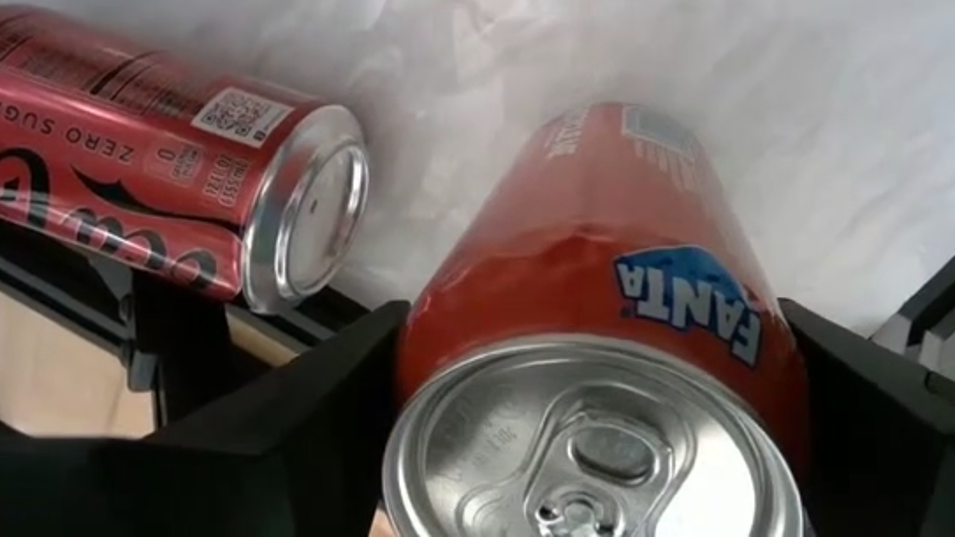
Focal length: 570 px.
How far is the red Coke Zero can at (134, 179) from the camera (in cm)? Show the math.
True size ≈ 5.8 cm
Edge pixels: (110, 256), (174, 57)
Size in pixels = sqrt((174 - 110)^2 + (256 - 57)^2) = 209 px
Depth = focal length * true size / size in pixels = 570 * 5.8 / 209 = 15.8 cm
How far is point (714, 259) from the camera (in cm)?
7.6
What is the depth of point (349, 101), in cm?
19.3
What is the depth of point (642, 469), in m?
0.069
